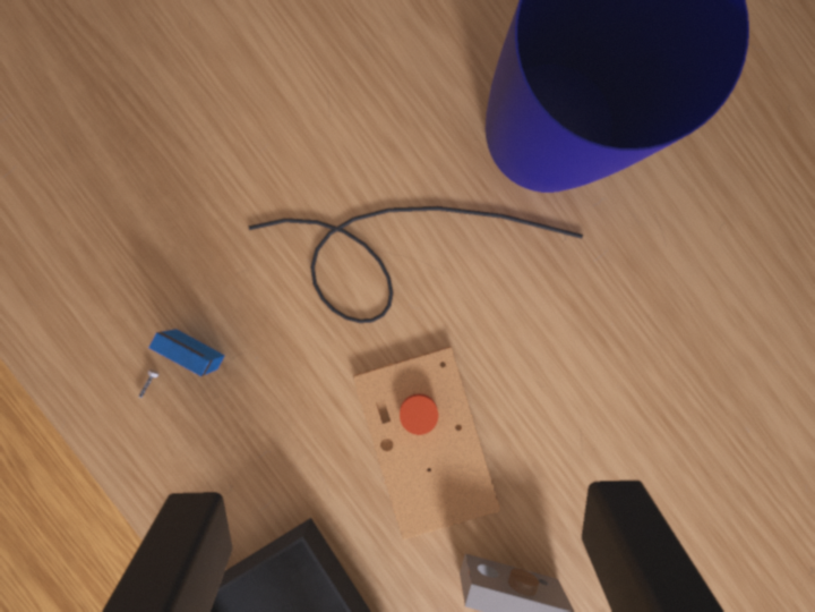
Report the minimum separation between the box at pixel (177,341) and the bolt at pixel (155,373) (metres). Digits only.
0.029
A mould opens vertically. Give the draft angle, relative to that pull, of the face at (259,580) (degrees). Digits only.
90
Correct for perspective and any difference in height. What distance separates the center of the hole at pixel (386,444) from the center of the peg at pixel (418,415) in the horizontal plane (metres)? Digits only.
0.042
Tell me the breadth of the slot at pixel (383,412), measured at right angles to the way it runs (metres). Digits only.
0.008
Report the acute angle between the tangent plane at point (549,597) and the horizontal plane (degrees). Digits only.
90
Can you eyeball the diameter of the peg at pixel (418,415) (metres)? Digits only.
0.036
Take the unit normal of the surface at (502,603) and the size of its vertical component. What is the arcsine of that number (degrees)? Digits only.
90
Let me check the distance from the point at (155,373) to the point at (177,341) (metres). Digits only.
0.055
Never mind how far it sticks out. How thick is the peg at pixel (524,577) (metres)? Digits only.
0.026
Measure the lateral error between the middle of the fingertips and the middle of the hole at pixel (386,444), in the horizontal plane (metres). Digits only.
0.097
